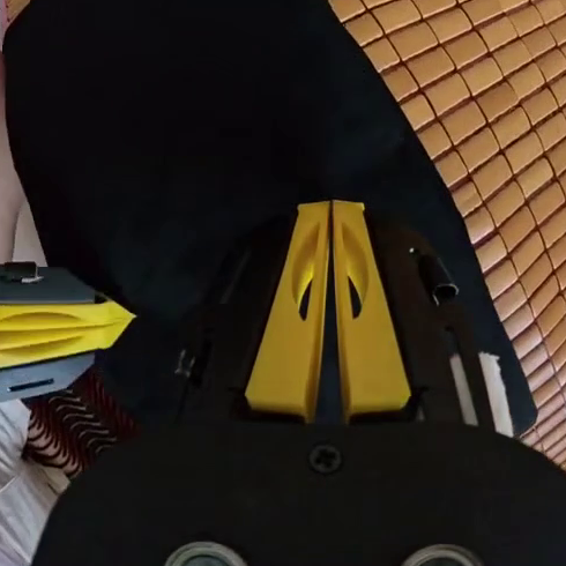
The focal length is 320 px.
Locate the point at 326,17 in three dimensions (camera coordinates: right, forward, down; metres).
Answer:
(0.027, 0.184, -0.193)

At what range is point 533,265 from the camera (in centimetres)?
23.6

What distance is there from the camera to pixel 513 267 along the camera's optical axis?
23.4 cm

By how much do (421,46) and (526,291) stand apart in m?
0.233

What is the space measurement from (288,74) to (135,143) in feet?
0.404

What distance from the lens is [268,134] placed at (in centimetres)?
20.6

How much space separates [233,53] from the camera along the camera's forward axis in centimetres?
19.2

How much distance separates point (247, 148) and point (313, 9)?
12.0 centimetres

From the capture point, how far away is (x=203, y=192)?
8.62 inches

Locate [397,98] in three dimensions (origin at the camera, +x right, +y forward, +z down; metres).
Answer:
(0.084, 0.202, -0.134)

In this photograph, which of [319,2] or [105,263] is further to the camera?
[105,263]

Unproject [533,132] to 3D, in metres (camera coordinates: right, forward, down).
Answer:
(0.217, 0.204, -0.120)

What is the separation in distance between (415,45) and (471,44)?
5.6cm

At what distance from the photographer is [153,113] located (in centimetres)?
20.6

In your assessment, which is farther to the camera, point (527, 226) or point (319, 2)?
point (527, 226)

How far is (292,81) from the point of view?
196 mm

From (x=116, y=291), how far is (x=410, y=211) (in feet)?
0.764

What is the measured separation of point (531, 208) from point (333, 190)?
0.182 m

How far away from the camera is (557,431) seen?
11.20 inches

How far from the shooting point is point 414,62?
0.637 feet

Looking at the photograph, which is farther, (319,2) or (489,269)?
(489,269)
